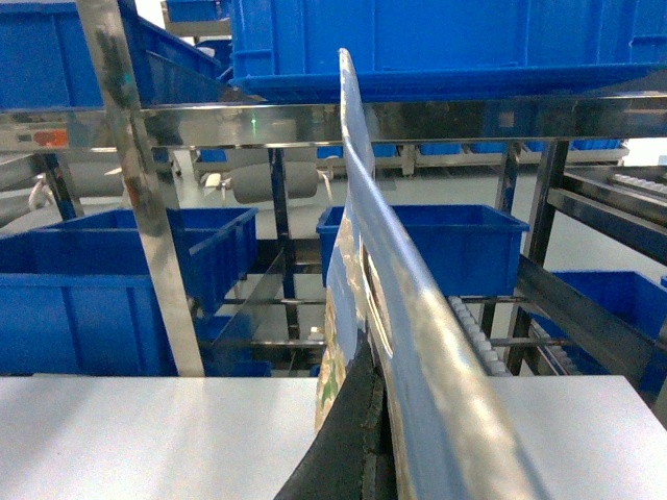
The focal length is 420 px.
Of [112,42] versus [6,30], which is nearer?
[112,42]

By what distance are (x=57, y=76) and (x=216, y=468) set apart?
25.73 inches

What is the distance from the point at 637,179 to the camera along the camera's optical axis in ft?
3.716

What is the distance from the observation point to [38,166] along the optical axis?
114.8 centimetres

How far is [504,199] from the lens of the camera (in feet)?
3.773

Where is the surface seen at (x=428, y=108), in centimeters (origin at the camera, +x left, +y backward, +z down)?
(-7.8, -38.7, -13.9)

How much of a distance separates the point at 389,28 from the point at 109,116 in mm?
283

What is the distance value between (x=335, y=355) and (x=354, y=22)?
35.0 centimetres

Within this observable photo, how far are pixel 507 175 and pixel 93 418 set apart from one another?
105.8 centimetres

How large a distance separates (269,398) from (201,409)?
0.274ft

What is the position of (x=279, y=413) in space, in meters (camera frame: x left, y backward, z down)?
(0.079, -0.508, 0.188)

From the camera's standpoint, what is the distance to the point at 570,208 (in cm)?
98.9

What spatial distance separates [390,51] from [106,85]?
0.891 feet

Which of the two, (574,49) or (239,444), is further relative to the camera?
(239,444)

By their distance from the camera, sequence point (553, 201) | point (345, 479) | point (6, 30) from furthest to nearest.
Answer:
point (553, 201)
point (6, 30)
point (345, 479)

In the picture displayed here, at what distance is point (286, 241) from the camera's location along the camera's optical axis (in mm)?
1224

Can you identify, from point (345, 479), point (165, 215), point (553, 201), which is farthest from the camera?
point (553, 201)

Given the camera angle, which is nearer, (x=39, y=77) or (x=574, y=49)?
(x=574, y=49)

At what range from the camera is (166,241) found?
0.471 meters

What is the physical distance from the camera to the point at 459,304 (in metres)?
0.906

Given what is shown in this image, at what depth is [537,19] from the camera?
1.229 feet

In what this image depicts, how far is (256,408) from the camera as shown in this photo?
20.22 inches

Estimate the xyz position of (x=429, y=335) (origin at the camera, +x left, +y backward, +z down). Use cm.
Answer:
(-1.3, -6.6, 1.2)
